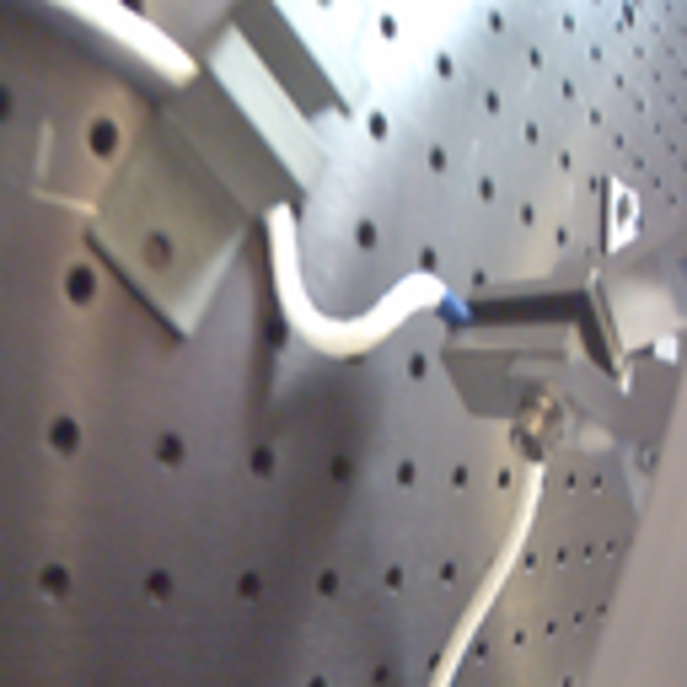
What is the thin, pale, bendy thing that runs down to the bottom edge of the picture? A white cable
Let me know the depth of pixel x=534, y=593. A rough figure will do. Reply in plain English. The camera is 8 in from pixel x=534, y=593.
So how far away from us is pixel x=40, y=480 in this picture? A rough figure will do. Reply in plain English. Estimated at 4 in.
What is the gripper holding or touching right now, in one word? Nothing
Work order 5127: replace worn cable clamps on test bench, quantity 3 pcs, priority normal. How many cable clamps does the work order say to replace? 3 pcs
From this vantage point, how far off is the grey bracket seen at x=169, y=201? A rough figure will do. Reply in plain English. Around 5 in.
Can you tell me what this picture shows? A blurry close-up of white cables running through grey metal fittings in front of a metal surface dotted with rows of holes.
